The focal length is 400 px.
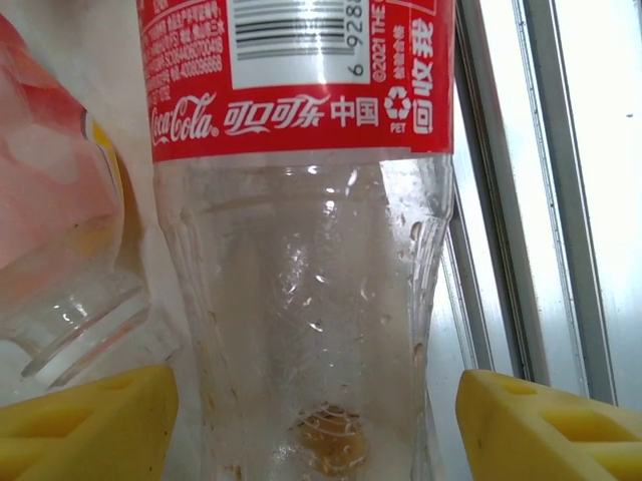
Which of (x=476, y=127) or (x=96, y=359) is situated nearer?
(x=476, y=127)

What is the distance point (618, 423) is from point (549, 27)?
0.10 metres

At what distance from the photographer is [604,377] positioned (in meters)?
0.12

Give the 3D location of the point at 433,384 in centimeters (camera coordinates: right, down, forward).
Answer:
(3.8, 4.5, 12.6)

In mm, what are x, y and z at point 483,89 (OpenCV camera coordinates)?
(48, -44, 111)

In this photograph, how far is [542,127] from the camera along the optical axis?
0.11m

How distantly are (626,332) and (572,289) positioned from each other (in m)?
0.02

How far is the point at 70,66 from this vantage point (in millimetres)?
121

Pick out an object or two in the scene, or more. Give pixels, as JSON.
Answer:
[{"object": "clear Coca-Cola bottle", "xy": [301, 251]}]

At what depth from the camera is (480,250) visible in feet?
0.39

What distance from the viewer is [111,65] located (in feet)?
0.39

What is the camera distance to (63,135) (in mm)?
102

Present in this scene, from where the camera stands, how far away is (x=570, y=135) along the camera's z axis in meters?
0.11

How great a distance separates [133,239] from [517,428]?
11.8 centimetres

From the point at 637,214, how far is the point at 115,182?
0.499 feet

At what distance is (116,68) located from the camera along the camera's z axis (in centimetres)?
11.9

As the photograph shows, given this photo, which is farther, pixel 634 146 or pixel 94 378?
pixel 94 378
